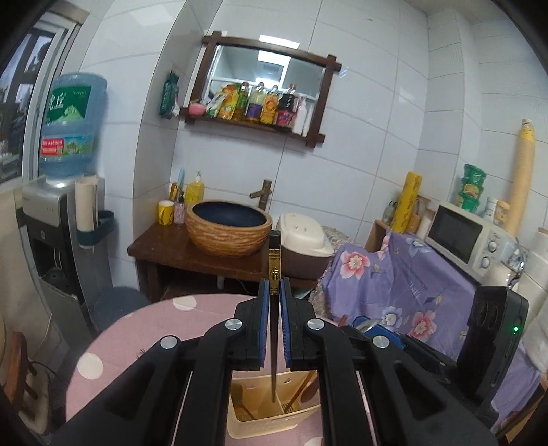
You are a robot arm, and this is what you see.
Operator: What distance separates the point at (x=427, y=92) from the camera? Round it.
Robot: 95 centimetres
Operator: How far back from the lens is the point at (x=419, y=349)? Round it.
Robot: 14 centimetres
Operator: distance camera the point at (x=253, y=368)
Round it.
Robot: 7 centimetres
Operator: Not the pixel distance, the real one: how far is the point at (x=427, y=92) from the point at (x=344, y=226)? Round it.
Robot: 120 centimetres
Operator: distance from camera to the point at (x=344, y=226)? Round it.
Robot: 127 centimetres
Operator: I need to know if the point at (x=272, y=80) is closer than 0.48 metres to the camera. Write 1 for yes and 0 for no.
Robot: 0
